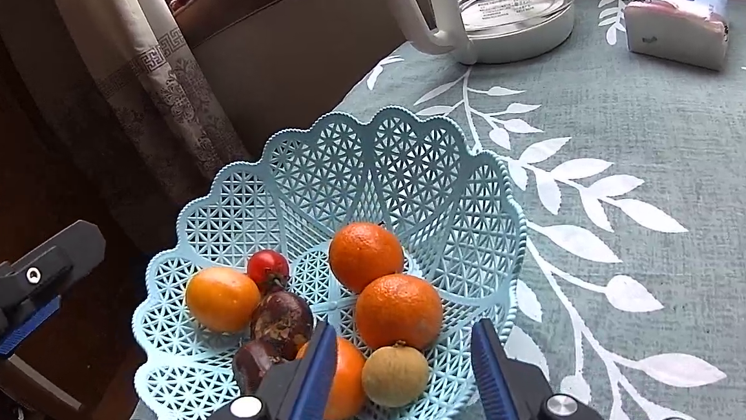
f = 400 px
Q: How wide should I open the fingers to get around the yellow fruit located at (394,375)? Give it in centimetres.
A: Around 2.8 centimetres.
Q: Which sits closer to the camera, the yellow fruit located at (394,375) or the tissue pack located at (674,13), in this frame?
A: The yellow fruit.
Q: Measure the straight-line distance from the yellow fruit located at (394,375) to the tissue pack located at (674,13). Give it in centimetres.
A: Around 33.4 centimetres.
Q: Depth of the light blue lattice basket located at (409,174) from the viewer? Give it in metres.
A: Around 0.239 metres.
